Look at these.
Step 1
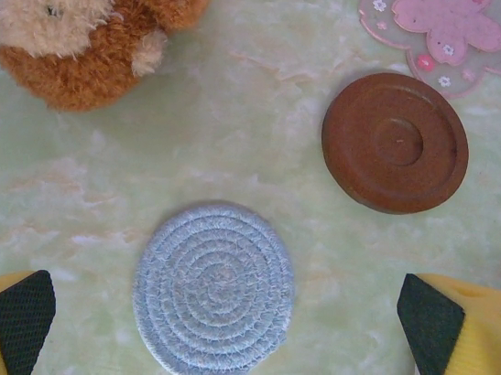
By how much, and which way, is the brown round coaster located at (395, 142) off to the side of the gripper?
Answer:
right by 127 millimeters
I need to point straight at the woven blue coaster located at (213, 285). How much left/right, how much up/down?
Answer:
left by 7 millimeters, then down by 113 millimeters
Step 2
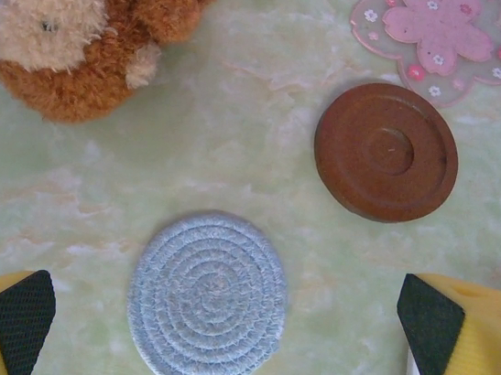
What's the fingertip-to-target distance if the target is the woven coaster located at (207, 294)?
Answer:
around 151 millimeters
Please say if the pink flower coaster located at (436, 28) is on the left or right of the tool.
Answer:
right
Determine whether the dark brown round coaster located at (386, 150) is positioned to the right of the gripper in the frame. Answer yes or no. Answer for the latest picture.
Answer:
yes
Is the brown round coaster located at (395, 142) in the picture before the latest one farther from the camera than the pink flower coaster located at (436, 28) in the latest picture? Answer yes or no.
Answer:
no
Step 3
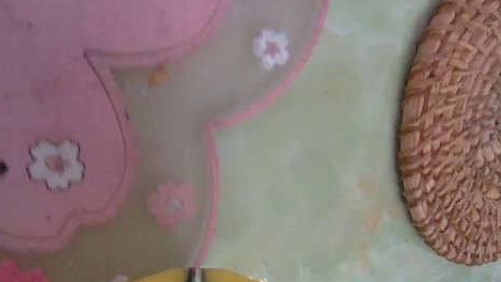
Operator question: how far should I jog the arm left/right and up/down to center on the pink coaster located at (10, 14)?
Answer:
left by 33 millimeters, then up by 55 millimeters
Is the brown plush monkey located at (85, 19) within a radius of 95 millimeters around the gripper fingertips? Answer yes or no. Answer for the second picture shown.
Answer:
no
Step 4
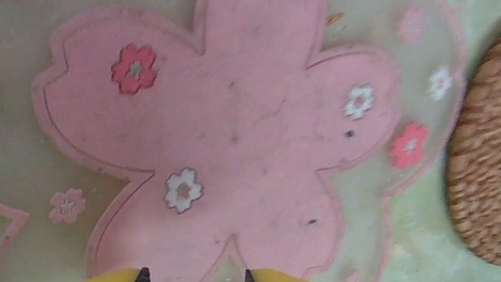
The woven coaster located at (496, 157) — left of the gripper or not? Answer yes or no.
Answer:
no
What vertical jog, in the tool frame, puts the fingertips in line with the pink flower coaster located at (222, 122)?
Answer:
up by 23 millimeters
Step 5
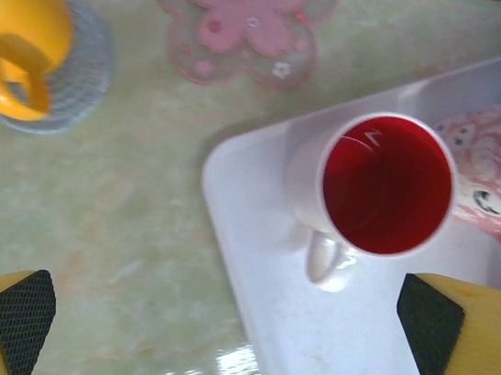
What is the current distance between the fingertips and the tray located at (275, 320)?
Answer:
around 207 millimeters
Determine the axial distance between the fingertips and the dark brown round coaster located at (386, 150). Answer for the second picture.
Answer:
around 175 millimeters
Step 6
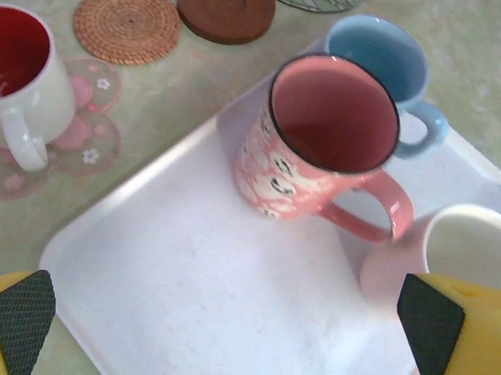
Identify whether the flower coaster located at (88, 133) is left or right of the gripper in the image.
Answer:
left
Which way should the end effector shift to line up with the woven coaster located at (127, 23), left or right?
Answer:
left
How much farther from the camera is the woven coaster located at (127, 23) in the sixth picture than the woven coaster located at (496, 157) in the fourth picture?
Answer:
221 millimeters
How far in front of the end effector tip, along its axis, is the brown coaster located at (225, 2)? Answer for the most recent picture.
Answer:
around 362 millimeters
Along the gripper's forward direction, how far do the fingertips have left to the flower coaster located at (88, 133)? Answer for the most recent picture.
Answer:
around 215 millimeters
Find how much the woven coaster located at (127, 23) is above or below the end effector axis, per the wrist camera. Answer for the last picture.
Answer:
up by 11 millimeters
